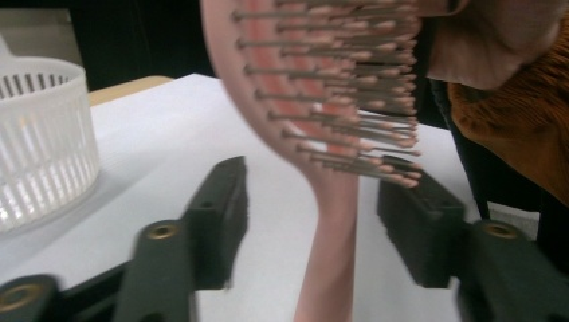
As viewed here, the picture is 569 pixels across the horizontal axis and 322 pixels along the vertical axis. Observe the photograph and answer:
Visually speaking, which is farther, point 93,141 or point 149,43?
point 149,43

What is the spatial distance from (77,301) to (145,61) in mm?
1455

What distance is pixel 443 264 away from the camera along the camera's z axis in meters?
0.075

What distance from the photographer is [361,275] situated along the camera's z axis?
0.211 m

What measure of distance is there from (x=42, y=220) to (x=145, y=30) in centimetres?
125.2

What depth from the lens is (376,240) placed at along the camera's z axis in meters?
0.244

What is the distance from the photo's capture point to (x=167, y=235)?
0.221ft

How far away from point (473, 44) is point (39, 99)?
273 millimetres

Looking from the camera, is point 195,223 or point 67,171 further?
point 67,171

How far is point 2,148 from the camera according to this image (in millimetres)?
181

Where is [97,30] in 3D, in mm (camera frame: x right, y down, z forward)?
(-748, -521, 1150)

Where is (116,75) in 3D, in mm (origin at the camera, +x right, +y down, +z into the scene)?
(-735, -371, 1258)

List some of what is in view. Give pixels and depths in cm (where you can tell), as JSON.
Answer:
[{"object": "white basket", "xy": [40, 134], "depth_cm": 19.6}, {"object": "pink hairbrush", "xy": [322, 101]}]

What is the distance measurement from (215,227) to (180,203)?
19.6 centimetres

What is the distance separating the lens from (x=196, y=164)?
1.007 ft

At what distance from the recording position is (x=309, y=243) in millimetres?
231

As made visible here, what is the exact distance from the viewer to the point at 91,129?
249 mm

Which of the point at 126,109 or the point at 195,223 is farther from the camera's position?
the point at 126,109
